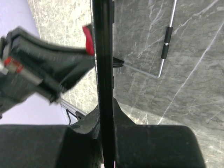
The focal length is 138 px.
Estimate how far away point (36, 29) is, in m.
0.659
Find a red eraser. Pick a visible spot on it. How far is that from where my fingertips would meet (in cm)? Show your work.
Where the fingertips would meet: at (109, 100), depth ≈ 14.9 cm
Red eraser: at (89, 40), depth ≈ 21.2 cm
Ahead = object depth - fingertip depth = 21.2 - 14.9 = 6.3 cm
Right of the fingertips ≈ -3.4 cm
Down from the fingertips ≈ -8.5 cm
Total distance = √(ahead² + right² + down²) = √(6.3² + (-3.4)² + (-8.5)²) = 11.1 cm
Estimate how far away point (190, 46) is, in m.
0.232
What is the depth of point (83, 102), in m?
0.617
